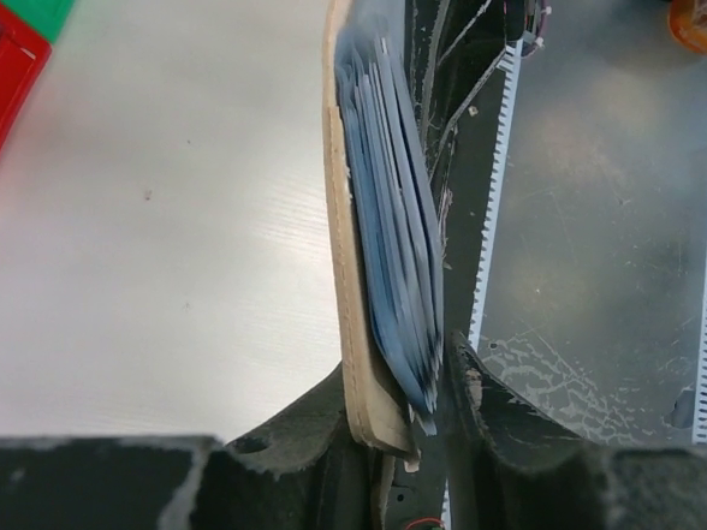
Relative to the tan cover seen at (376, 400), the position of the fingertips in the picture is higher.
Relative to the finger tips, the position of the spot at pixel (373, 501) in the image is lower.
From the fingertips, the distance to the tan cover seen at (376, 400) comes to 1.9 inches.
